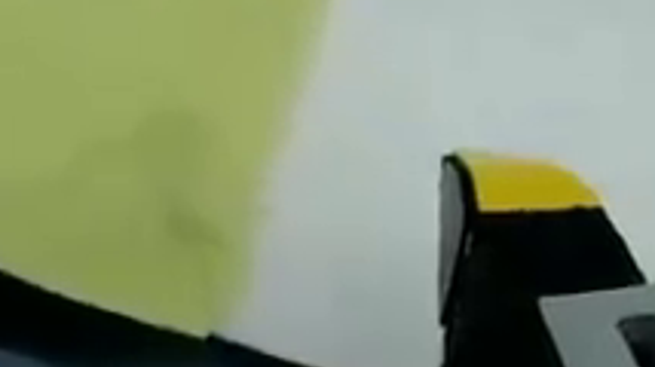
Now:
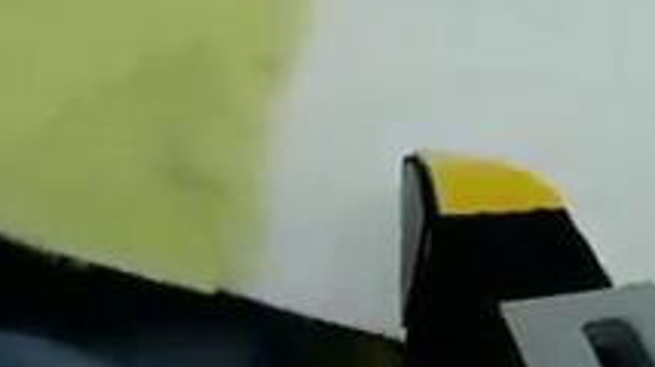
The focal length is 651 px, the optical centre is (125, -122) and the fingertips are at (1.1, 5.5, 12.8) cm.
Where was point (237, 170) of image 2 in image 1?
[235, 221]
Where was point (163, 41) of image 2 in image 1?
[168, 95]
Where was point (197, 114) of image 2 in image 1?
[199, 168]
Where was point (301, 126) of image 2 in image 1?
[298, 179]
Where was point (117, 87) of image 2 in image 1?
[123, 139]
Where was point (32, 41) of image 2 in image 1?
[42, 91]
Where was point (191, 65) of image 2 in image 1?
[194, 121]
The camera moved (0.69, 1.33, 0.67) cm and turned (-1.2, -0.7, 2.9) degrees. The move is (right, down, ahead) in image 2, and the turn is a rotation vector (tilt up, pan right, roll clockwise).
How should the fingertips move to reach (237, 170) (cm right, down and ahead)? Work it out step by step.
Same point in image 1: (235, 221)
Lens distortion: too large to triangulate
Depth ~ 13.7 cm
Right of the camera ~ 2.6 cm
Down from the camera ~ 6.7 cm
Offset = (right, down, depth) - fingertips = (2.6, 6.7, 13.7) - (1.1, 5.5, 12.8) = (1.5, 1.2, 0.9) cm
If I closed now, would that point be between the fingertips? maybe
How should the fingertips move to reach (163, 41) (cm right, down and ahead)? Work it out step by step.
Same point in image 1: (168, 95)
Lens distortion: too large to triangulate
Depth ~ 16.3 cm
Right of the camera = (x - centre x) * depth / focal length = (163 - 125) * 16.3 / 651 = 1.0 cm
Down from the camera = (y - centre y) * depth / focal length = (41 - (-122)) * 16.3 / 651 = 4.1 cm
Offset = (right, down, depth) - fingertips = (1.0, 4.1, 16.3) - (1.1, 5.5, 12.8) = (-0.1, -1.4, 3.5) cm
If I closed now, would that point be between the fingertips? no
